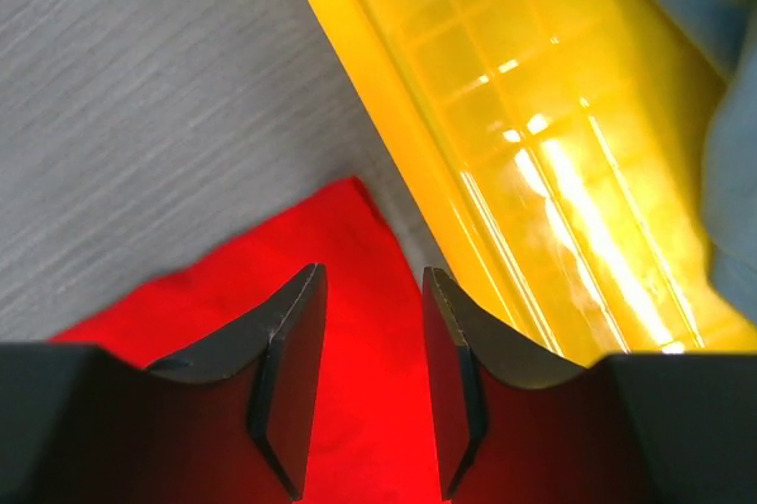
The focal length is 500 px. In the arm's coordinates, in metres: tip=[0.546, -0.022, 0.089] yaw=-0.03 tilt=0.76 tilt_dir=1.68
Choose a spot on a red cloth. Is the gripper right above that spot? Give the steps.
Red cloth: at (371, 465)
Going straight down, the gripper lands at: (393, 240)
Offset right in the image: about -0.009 m
Offset up in the image: about -0.109 m
Image right, in the arm's axes = (cos(yaw), sin(yaw)) = (cos(-0.03), sin(-0.03)) = (1.000, -0.030)
Image up, in the arm's axes = (-sin(yaw), cos(yaw)) = (0.030, 1.000)
Move = offset right * image right + offset up * image up = -0.009 * (1.000, -0.030) + (-0.109) * (0.030, 1.000) = (-0.012, -0.109) m
New position = tip + move = (0.546, -0.022) + (-0.012, -0.109) = (0.534, -0.131) m
Length of the move = sqrt((-0.012)^2 + (-0.109)^2) = 0.110 m
Lined up (within 0.02 m)? 0.110 >= 0.02, so no
